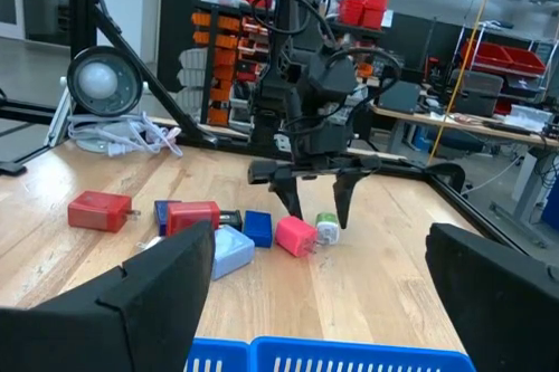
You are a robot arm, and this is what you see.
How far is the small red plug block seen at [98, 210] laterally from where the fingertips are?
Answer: left: 218 mm
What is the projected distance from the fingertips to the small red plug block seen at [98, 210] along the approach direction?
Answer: 266 mm
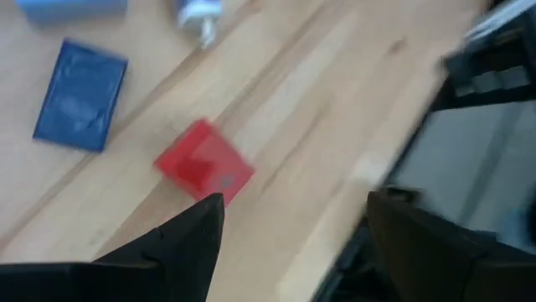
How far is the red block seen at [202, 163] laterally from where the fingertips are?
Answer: left: 57 mm
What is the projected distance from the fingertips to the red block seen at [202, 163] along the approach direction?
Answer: 75 mm
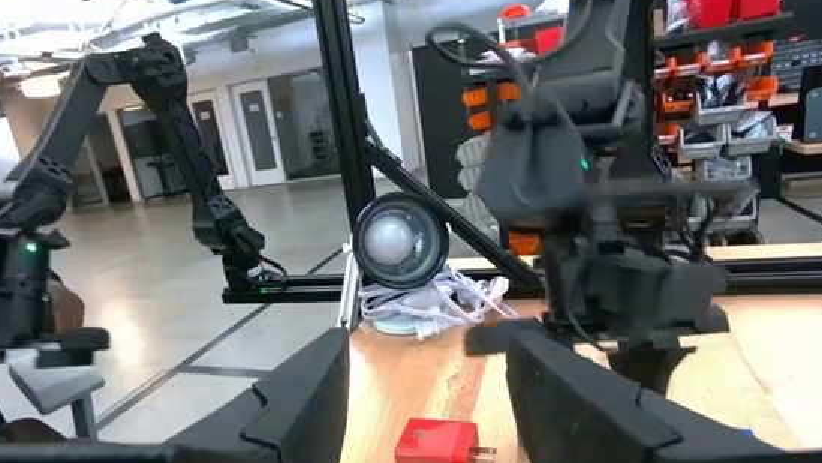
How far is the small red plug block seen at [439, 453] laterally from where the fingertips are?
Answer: right: 34 mm
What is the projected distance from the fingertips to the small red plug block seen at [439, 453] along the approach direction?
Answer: 188 mm
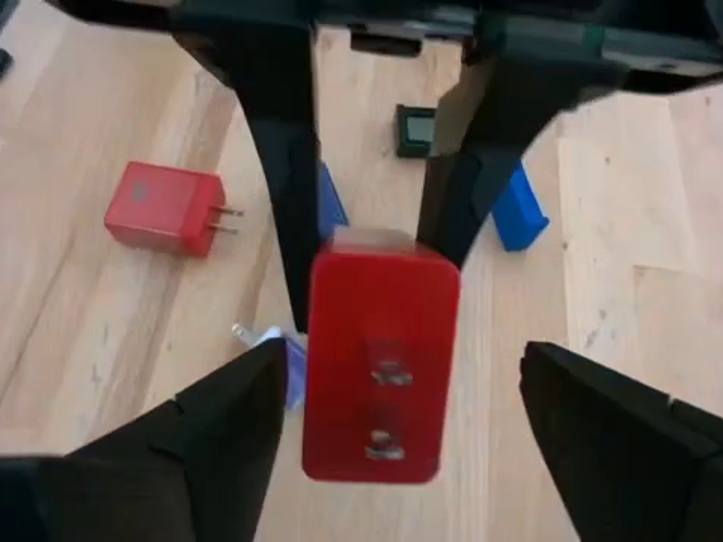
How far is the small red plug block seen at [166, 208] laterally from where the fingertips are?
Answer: left: 117 mm
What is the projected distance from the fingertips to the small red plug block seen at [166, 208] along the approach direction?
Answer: 173 mm
